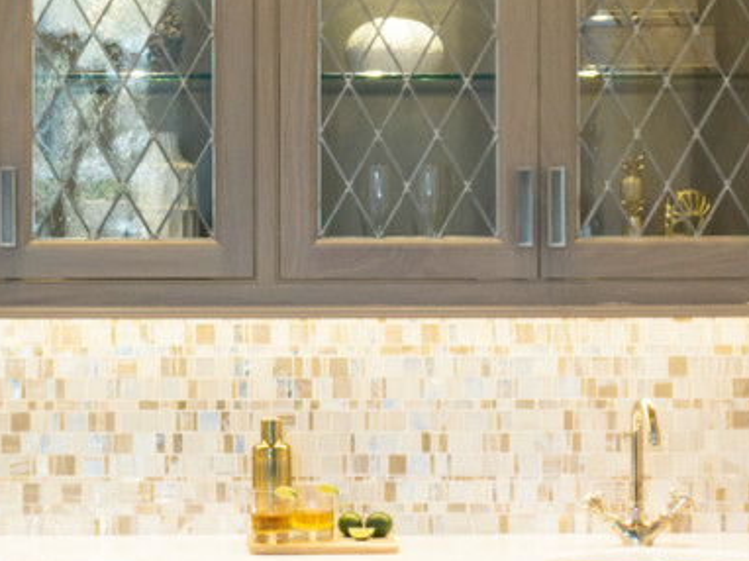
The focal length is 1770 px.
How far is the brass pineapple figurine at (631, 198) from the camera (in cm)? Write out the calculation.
Endpoints: (634, 151), (633, 236)
True span: about 13.9 cm
Span in pixels = sqrt((634 - 633)^2 + (236 - 151)^2) = 85 px
Depth = focal length * true span / span in pixels = 1770 * 13.9 / 85 = 289.4 cm
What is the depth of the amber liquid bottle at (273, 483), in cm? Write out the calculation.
Endpoints: (272, 418), (270, 544)
True span: about 21.8 cm
Span in pixels = sqrt((272 - 270)^2 + (544 - 418)^2) = 126 px
Depth = focal length * true span / span in pixels = 1770 * 21.8 / 126 = 306.2 cm
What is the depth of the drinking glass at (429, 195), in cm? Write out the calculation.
Endpoints: (427, 162), (430, 238)
True span: about 12.4 cm
Span in pixels = sqrt((430 - 427)^2 + (238 - 162)^2) = 76 px
Depth = focal length * true span / span in pixels = 1770 * 12.4 / 76 = 288.8 cm
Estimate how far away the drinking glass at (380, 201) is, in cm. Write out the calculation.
Endpoints: (377, 163), (380, 238)
True span: about 12.3 cm
Span in pixels = sqrt((380 - 377)^2 + (238 - 163)^2) = 75 px
Depth = focal length * true span / span in pixels = 1770 * 12.3 / 75 = 290.3 cm
